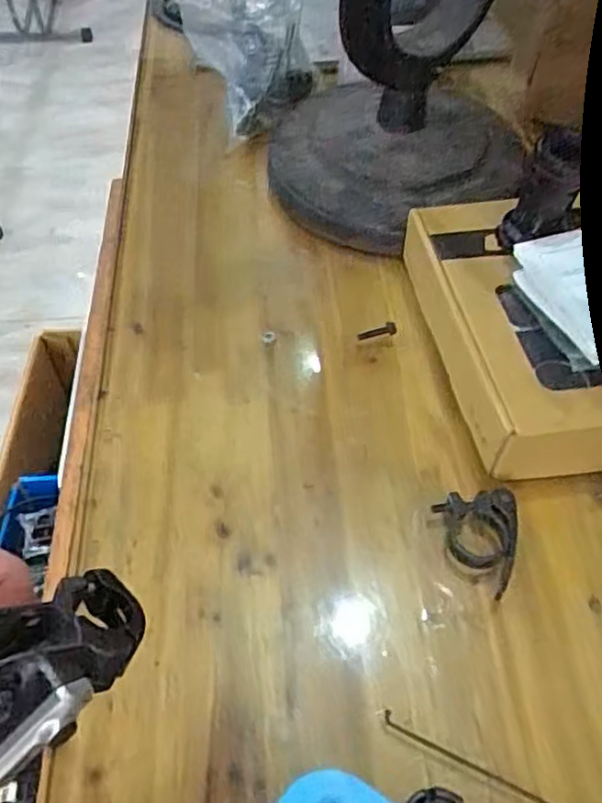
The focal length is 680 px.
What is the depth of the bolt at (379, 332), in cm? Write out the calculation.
Opposite edges: (356, 336), (397, 329)
Actual span: about 3.3 cm
Span in pixels = sqrt((397 - 356)^2 + (336 - 329)^2) = 42 px
Distance = focal length * actual span / span in pixels = 680 * 3.3 / 42 = 53.4 cm
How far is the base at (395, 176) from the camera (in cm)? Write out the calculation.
Opposite edges: (268, 170), (522, 170)
Actual span: about 24.6 cm
Span in pixels = 522 - 268 = 254 px
Distance = focal length * actual span / span in pixels = 680 * 24.6 / 254 = 65.9 cm
